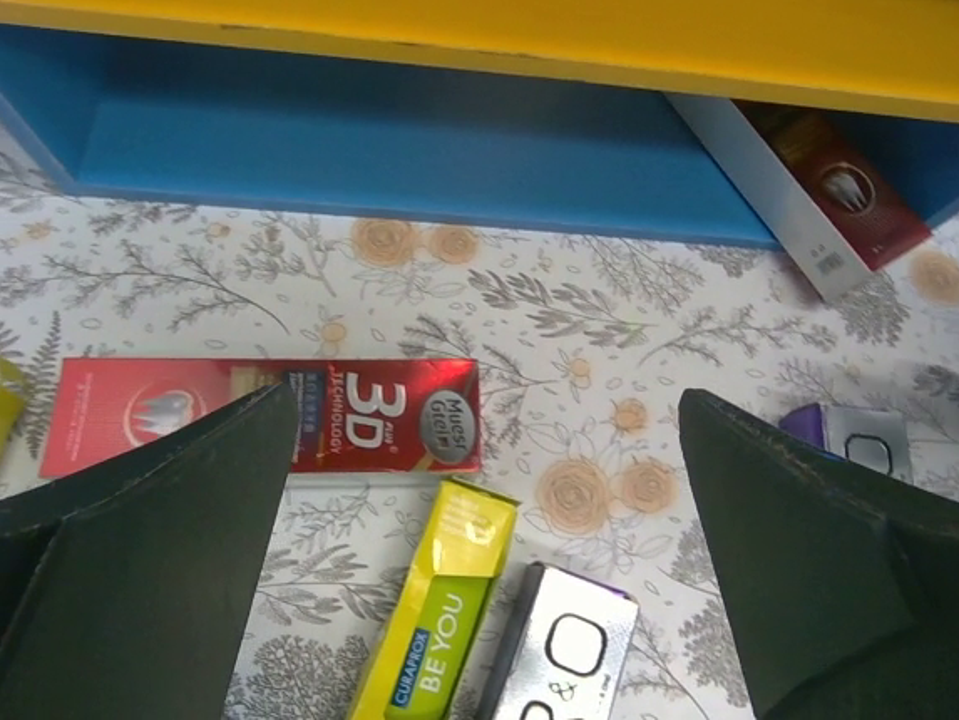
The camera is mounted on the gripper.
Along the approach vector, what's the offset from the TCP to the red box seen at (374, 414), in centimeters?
8.4 cm
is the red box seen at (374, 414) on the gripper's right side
No
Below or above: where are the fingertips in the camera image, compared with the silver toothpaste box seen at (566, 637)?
Above
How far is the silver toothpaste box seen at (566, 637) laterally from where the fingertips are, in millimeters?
34 mm right
